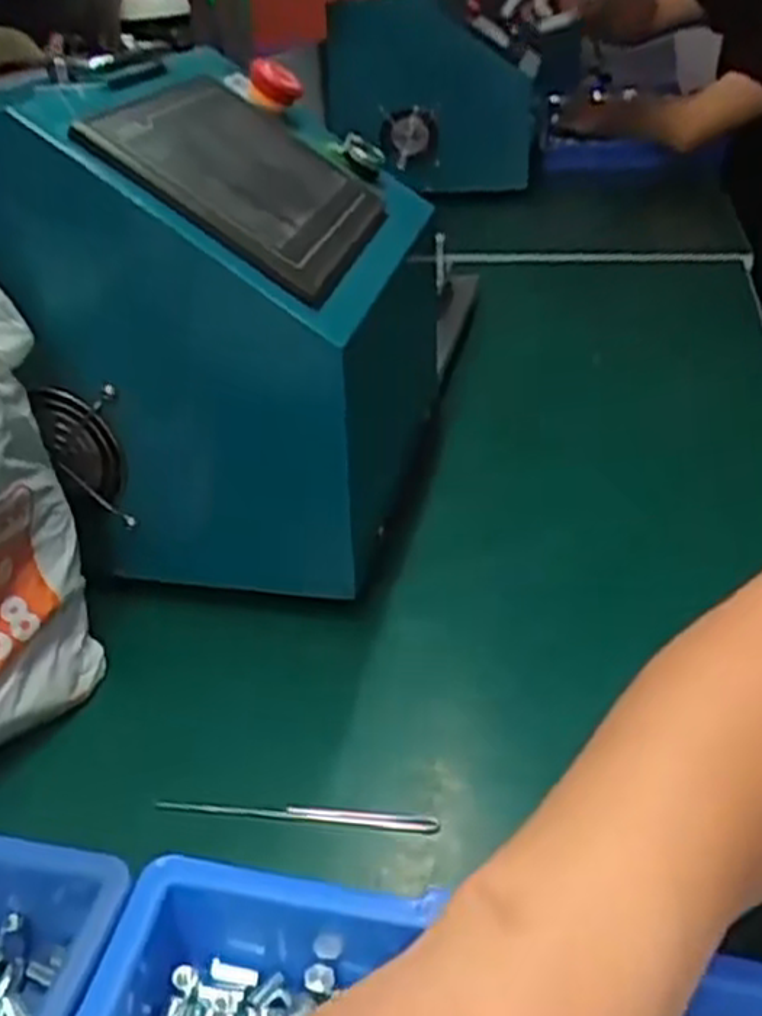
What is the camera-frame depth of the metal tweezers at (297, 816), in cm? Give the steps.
Edges: (156, 801), (440, 827)
True size parallel to the image plane: about 12.8 cm
Size in pixels = sqrt((440 - 156)^2 + (827 - 801)^2) = 285 px
Focal length: about 1000 px
Distance = focal length * true size / size in pixels = 1000 * 12.8 / 285 = 44.9 cm
